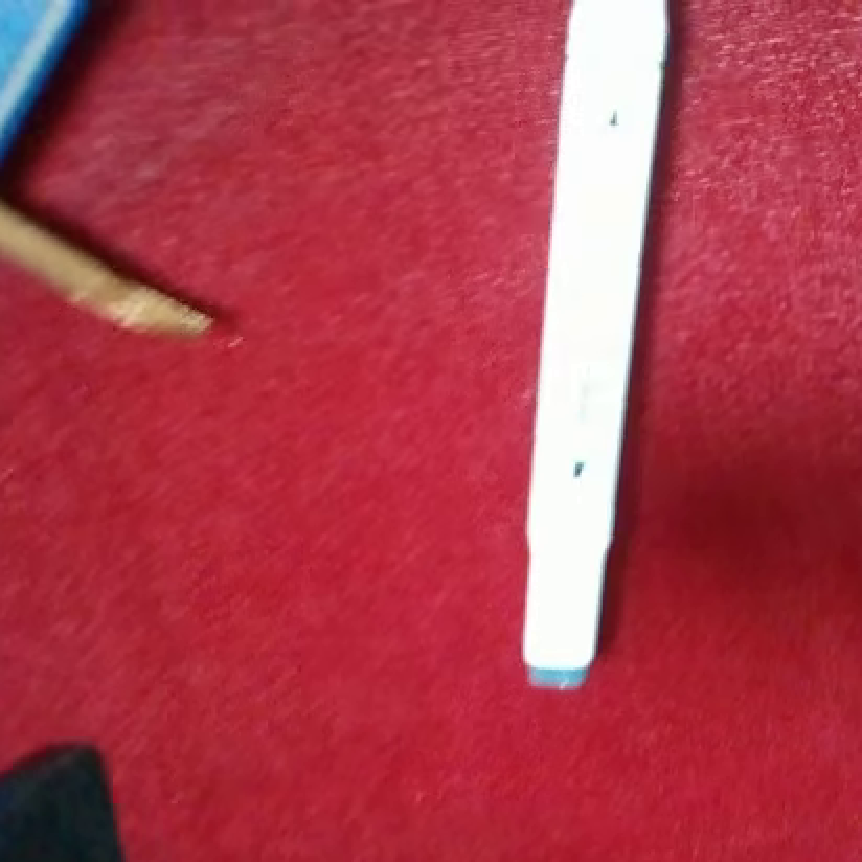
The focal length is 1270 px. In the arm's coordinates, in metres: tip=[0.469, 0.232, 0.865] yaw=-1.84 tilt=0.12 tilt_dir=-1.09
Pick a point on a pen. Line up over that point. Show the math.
Pen: pixel (586, 337)
Where the gripper would land: (553, 467)
Gap right in the image ≈ 0.007 m
Gap up in the image ≈ 0.025 m
Image right, in the arm's axes = (cos(yaw), sin(yaw)) = (cos(-1.84), sin(-1.84)) = (-0.266, -0.964)
Image up, in the arm's axes = (-sin(yaw), cos(yaw)) = (0.964, -0.266)
Move = gap right × image right + gap up × image up = 0.007 × (-0.266, -0.964) + 0.025 × (0.964, -0.266) = (0.022, -0.013) m
Target = tip + move = (0.469, 0.232) + (0.022, -0.013) = (0.491, 0.219) m
Distance to move = √(0.022² + (-0.013)²) = 0.026 m
Already lined up (within 0.02 m)? 0.026 ≥ 0.02, so no
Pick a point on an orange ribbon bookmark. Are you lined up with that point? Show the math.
Orange ribbon bookmark: pixel (91, 283)
Where the gripper would land: (553, 467)
Gap right in the image ≈ -0.079 m
Gap up in the image ≈ 0.036 m
Image right, in the arm's axes = (cos(yaw), sin(yaw)) = (cos(-1.84), sin(-1.84)) = (-0.266, -0.964)
Image up, in the arm's axes = (-sin(yaw), cos(yaw)) = (0.964, -0.266)
Move = gap right × image right + gap up × image up = -0.079 × (-0.266, -0.964) + 0.036 × (0.964, -0.266) = (0.056, 0.067) m
Target = tip + move = (0.469, 0.232) + (0.056, 0.067) = (0.525, 0.299) m
Distance to move = √(0.056² + 0.067²) = 0.087 m
Lined up (within 0.02 m)? 0.087 ≥ 0.02, so no
